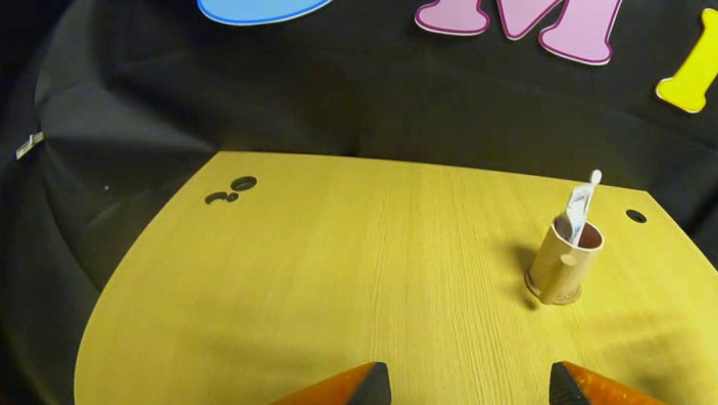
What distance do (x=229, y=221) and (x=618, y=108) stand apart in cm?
77.9

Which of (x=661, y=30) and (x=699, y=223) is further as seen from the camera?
(x=699, y=223)

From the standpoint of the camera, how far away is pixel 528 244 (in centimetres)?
47.0

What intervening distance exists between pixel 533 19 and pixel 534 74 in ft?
0.394

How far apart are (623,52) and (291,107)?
0.644 meters

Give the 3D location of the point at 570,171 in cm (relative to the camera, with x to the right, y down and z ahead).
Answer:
(47.2, -9.1, 62.7)

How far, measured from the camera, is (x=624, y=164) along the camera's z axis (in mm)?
572

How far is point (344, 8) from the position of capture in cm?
45.2

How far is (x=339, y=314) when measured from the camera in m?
0.377

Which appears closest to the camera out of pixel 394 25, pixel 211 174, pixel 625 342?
pixel 625 342

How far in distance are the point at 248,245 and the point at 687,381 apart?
67.5 centimetres

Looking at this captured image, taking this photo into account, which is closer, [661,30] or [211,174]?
[661,30]

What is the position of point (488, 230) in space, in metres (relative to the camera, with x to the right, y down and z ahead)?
(0.213, 0.052, 0.507)

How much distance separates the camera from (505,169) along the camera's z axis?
2.171 feet

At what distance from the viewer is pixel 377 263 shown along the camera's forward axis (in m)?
0.452

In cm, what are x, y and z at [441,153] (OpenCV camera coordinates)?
(16.9, -11.7, 66.3)

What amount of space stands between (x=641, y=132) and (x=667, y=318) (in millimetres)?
468

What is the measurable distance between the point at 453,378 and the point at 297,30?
61.7 centimetres

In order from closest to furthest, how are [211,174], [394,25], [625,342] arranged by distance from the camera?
1. [625,342]
2. [394,25]
3. [211,174]

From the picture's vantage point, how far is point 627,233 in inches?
18.84

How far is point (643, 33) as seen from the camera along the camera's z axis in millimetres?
346

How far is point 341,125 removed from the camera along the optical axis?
650 millimetres

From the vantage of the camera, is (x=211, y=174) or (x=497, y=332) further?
(x=211, y=174)
